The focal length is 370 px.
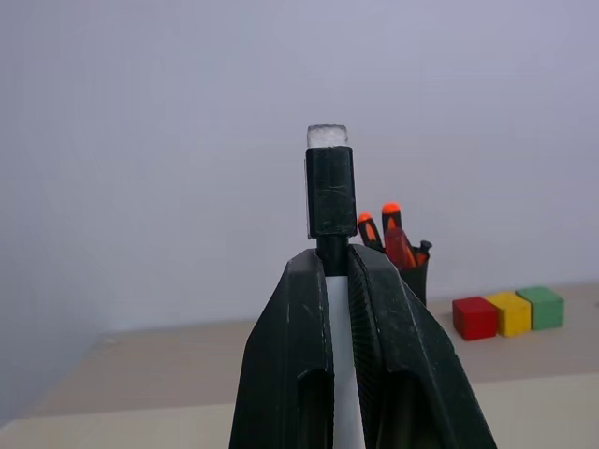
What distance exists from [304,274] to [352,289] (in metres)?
0.013

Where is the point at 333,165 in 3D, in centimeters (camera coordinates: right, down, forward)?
(0.9, -1.6, 9.8)

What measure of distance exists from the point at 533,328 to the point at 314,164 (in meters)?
0.475

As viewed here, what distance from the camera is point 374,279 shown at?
0.079 meters

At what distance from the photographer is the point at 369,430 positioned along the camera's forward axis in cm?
6.5

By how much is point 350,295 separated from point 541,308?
46.2 centimetres

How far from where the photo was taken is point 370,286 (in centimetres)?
7.6

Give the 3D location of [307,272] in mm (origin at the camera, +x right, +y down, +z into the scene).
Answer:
(2, 11, 86)

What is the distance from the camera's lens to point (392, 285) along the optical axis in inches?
3.02

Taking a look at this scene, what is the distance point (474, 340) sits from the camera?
0.455 m

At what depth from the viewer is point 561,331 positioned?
0.443 meters

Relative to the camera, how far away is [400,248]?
41.7 centimetres

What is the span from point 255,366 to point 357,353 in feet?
0.070

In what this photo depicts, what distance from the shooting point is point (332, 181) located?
0.097 metres

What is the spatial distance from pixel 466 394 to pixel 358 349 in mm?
21

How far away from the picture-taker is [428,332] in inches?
2.60

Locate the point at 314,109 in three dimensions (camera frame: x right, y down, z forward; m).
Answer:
(0.020, -0.158, 0.503)
